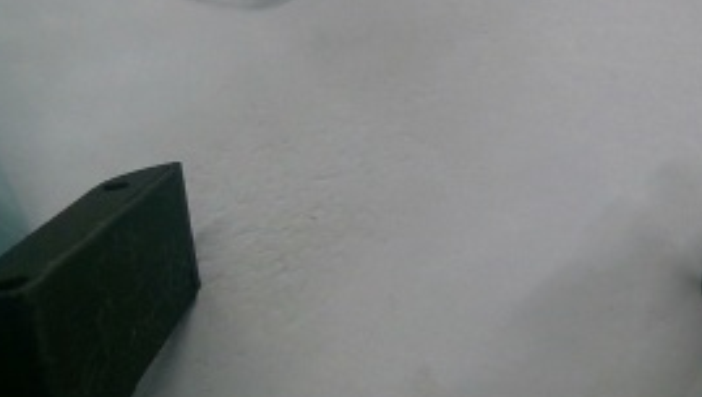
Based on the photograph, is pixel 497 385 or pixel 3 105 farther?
pixel 3 105

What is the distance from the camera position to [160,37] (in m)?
0.126

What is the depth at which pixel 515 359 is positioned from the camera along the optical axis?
0.091m

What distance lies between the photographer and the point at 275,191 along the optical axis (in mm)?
108

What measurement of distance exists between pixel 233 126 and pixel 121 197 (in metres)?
0.039

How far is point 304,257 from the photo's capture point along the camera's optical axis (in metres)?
0.102

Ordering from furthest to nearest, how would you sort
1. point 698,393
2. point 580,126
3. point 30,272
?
point 580,126 → point 698,393 → point 30,272

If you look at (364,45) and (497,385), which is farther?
(364,45)

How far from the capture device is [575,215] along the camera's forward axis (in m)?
0.101

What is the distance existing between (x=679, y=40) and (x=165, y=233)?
0.111 metres

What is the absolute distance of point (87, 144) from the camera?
116 mm

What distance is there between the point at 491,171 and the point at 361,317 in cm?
3.7

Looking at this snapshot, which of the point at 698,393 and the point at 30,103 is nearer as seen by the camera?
the point at 698,393

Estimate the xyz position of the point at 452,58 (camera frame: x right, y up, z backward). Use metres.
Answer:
(0.022, 0.030, -0.119)

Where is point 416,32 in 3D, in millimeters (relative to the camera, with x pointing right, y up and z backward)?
(14, 36, -122)

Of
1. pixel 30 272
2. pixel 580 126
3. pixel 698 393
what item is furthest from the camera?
pixel 580 126

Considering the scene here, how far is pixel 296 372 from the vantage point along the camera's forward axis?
9.4cm

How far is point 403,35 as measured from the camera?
4.81 inches

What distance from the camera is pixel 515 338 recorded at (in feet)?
0.304

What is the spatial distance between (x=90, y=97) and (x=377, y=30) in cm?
6.0

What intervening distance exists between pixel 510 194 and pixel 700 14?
0.066 m

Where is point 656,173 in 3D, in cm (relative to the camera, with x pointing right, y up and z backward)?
(5.9, 0.5, -10.4)
